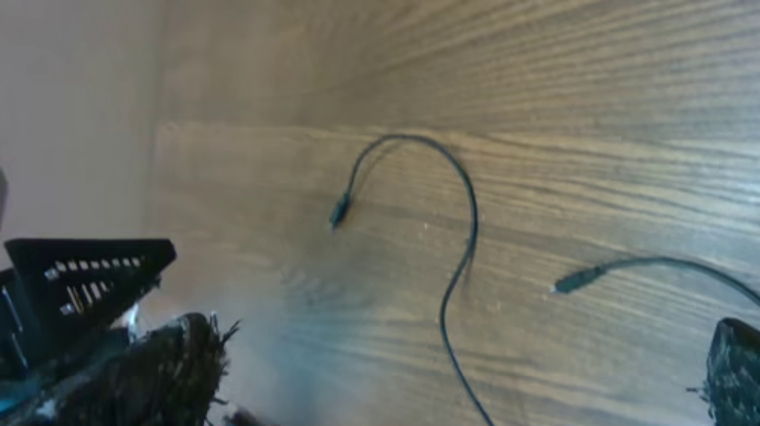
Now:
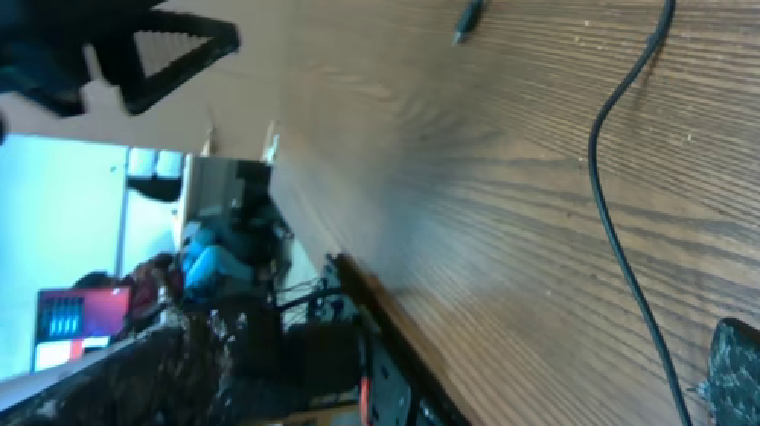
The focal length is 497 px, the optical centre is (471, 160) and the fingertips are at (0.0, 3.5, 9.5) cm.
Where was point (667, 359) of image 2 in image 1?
out of view
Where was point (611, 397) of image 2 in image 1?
out of view
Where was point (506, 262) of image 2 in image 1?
[394, 400]
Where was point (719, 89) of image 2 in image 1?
[509, 277]
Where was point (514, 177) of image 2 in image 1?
[391, 334]
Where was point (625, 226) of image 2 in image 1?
[471, 366]
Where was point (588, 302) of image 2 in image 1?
[457, 421]
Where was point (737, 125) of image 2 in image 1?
[522, 300]
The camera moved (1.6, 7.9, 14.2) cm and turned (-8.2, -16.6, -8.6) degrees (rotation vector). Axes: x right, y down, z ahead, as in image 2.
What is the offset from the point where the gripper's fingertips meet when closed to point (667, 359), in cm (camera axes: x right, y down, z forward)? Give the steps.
Match in image 1: out of view, so can't triangulate
Depth by eye ≈ 21.5 cm
Right of the camera ≈ 8.6 cm
Down from the camera ≈ 8.7 cm
From the fingertips = (right, down, depth) - fingertips = (8.6, 8.7, 21.5) - (0.0, 3.5, 9.5) = (8.6, 5.2, 12.0) cm
If I closed now, would that point be between the fingertips? no
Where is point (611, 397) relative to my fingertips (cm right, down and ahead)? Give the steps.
Match in image 1: out of view, so can't triangulate
Depth by eye ≈ 25.5 cm
Right of the camera ≈ 7.3 cm
Down from the camera ≈ 12.3 cm
From the fingertips = (right, down, depth) - fingertips = (7.3, 12.3, 25.5) - (0.0, 3.5, 9.5) = (7.3, 8.8, 16.0) cm
If I closed now, would that point be between the fingertips? no
